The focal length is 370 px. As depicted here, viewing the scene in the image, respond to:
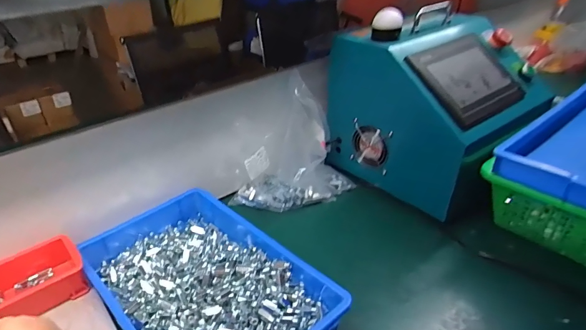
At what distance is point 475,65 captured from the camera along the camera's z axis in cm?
72.0

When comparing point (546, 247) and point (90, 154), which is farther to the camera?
point (546, 247)

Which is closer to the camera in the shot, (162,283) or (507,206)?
(162,283)

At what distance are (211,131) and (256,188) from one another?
5.46 inches

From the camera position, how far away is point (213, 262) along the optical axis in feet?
1.790

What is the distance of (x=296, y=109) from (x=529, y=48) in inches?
44.43

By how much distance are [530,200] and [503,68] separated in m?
0.273

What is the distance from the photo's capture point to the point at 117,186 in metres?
0.612

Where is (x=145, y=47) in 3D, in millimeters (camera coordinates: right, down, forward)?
(-971, -772, 2379)

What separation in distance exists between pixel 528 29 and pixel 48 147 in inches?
62.37

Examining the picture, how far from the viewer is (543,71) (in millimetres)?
1418

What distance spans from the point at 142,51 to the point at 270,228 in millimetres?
2082

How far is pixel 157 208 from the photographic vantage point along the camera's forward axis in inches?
25.43

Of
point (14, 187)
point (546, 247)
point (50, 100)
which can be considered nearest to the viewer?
point (14, 187)

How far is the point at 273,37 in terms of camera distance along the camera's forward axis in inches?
76.39

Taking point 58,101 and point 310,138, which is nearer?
point 310,138

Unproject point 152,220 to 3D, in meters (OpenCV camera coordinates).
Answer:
(-0.254, 0.100, 0.641)

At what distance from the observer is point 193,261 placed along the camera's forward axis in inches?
22.09

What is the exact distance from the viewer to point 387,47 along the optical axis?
0.673 m

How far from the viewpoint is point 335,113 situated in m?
0.797

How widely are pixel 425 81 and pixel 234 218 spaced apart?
15.47 inches

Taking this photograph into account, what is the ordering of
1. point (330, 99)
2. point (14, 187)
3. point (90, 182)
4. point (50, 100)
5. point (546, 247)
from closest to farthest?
point (14, 187) < point (90, 182) < point (546, 247) < point (330, 99) < point (50, 100)

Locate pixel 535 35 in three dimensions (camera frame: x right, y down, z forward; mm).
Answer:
(835, -451, 1444)
